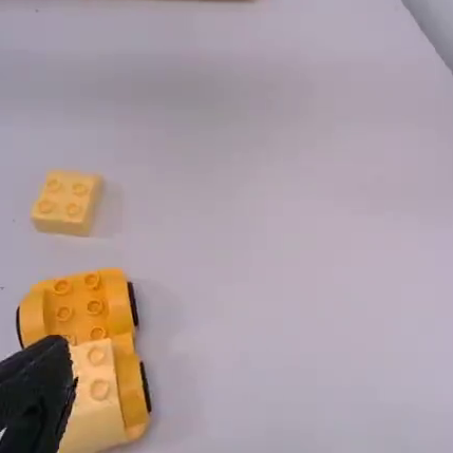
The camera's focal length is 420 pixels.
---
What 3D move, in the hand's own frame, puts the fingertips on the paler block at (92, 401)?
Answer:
8.3 centimetres to the left, 9.5 centimetres down, 6.3 centimetres forward
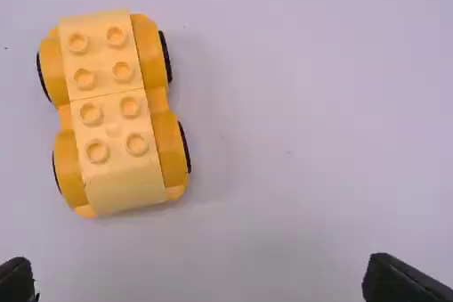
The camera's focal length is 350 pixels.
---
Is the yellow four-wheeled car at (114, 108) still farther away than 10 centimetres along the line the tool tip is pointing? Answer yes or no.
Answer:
No
